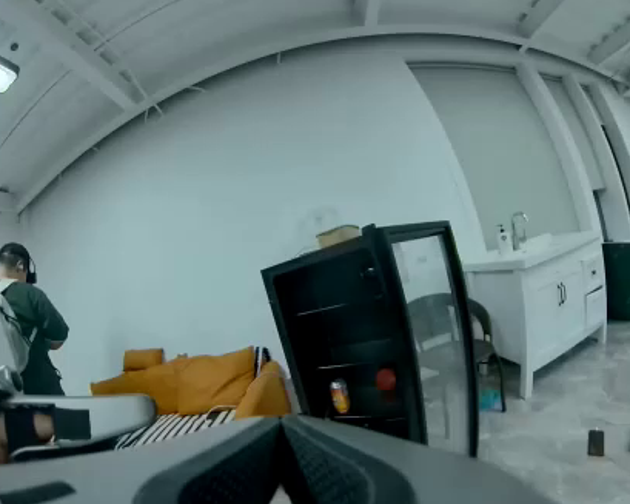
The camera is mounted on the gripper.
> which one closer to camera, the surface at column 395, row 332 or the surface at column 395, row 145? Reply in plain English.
Going with the surface at column 395, row 332.
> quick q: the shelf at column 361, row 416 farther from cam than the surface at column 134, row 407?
yes
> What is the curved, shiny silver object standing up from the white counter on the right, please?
A faucet
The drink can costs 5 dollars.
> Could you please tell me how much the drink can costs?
5 dollars
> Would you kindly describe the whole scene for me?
This is a wide-angle view of a bright room with white walls and a pale floor. A black fridge with an open glass door stands near the middle, with an orange-yellow sofa to its left and a white cabinet to its right. A person in dark clothing stands at the far left.
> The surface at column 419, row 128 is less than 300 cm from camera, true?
yes
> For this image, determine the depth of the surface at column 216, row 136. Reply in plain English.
It's 158.5 cm away.
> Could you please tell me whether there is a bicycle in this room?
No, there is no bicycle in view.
